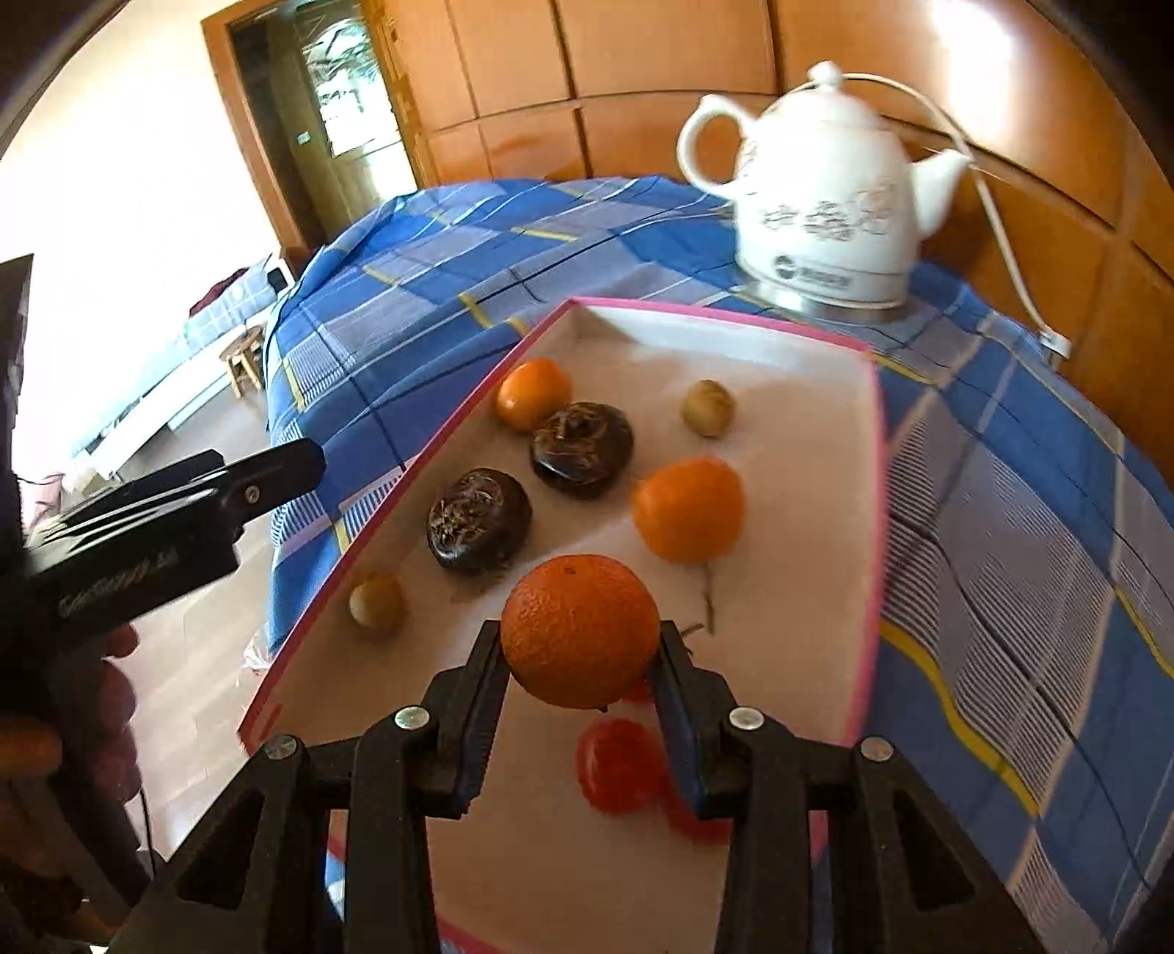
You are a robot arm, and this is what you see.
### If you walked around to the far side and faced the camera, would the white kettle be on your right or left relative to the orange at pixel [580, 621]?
left

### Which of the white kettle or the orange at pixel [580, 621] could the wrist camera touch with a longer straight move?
the white kettle

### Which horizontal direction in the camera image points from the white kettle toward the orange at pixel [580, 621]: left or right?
left

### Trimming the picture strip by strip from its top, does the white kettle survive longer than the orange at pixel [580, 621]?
no

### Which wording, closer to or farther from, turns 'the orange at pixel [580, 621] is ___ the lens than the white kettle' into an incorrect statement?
farther from

